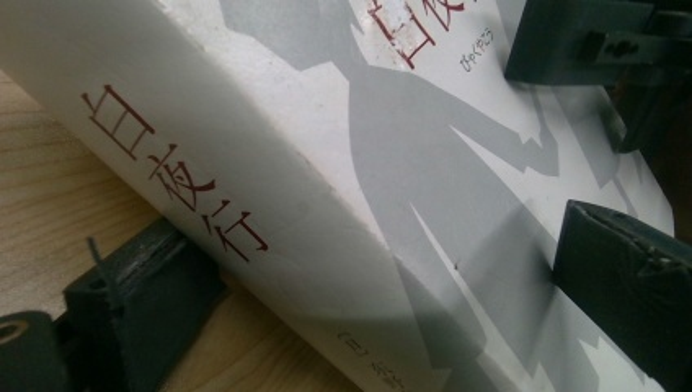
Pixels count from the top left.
Find the distance between the point at x=219, y=245 and the book near x=327, y=164. A rough figure will do.
1 inch
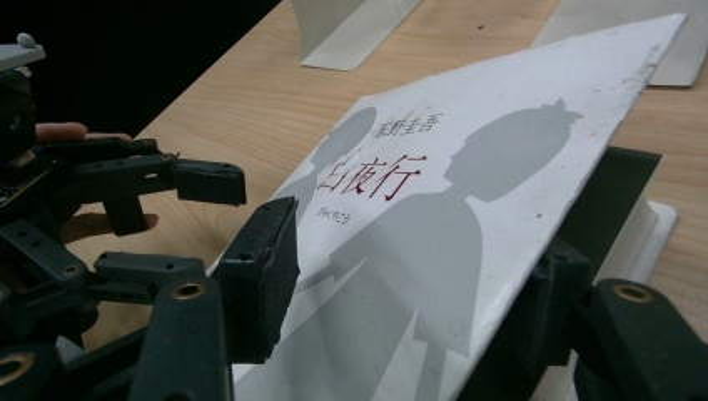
Find the distance between the point at x=262, y=72 and the point at x=186, y=363.
(A) 16 inches
(B) 8 inches
(C) 2 inches
(D) 4 inches
(A)
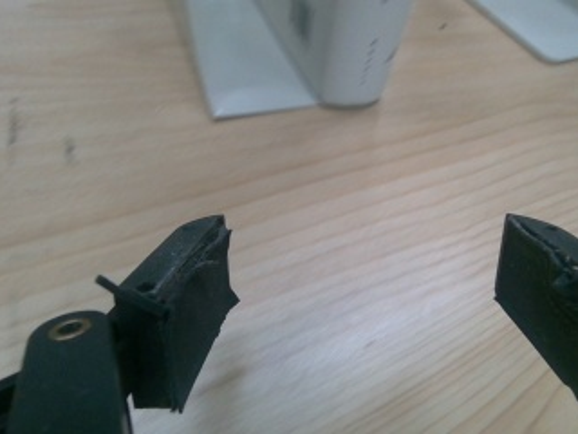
Find the distance between the point at x=385, y=358 and the point at x=55, y=313.
(A) 2 inches
(B) 8 inches
(C) 4 inches
(C)
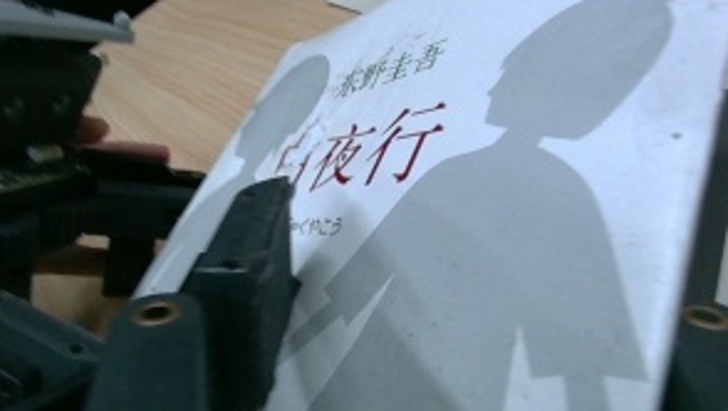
Find the distance between the book near x=518, y=263 and the point at x=288, y=28.
(A) 13 inches
(B) 32 inches
(C) 20 inches
(D) 52 inches
(A)
